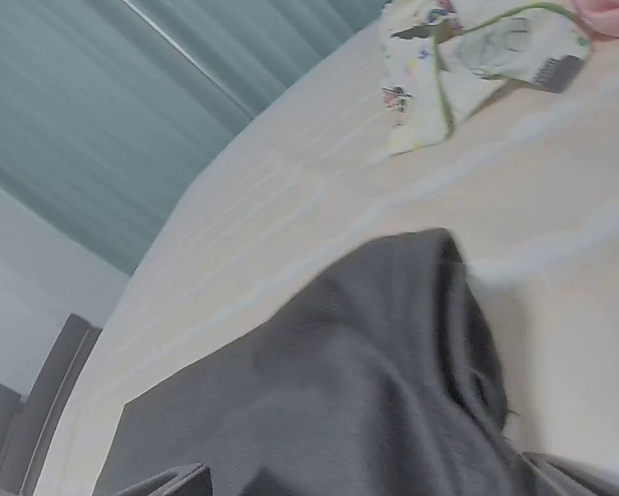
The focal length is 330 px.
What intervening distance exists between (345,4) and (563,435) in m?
1.570

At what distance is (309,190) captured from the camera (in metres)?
0.301

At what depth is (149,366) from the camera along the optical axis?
13.53 inches

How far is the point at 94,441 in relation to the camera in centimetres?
36.2

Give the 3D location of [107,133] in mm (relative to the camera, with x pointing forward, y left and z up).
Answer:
(1688, 1105, 644)

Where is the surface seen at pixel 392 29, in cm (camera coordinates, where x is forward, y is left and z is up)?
(26.7, -6.7, 19.5)

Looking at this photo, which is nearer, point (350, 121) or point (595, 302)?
point (595, 302)

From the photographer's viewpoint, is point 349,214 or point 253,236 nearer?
point 349,214

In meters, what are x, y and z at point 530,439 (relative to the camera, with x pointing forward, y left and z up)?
(0.068, -0.059, -0.050)

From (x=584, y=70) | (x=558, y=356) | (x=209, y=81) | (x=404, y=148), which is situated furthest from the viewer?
(x=209, y=81)

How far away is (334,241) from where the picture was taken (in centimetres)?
21.2

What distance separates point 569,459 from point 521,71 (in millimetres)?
197

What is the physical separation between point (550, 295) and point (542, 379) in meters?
0.029

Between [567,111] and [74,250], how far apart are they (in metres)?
2.755

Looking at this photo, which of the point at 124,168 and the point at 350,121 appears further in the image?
the point at 124,168

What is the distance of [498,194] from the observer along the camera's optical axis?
0.134 metres

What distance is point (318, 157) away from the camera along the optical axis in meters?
0.343

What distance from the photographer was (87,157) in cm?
178.2

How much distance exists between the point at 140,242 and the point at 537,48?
2.423 m

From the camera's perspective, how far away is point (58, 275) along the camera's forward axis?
6.670 feet

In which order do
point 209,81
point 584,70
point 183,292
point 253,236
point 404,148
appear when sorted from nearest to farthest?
point 584,70
point 404,148
point 253,236
point 183,292
point 209,81

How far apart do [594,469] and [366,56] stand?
2.088 ft

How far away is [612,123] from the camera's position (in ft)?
0.358
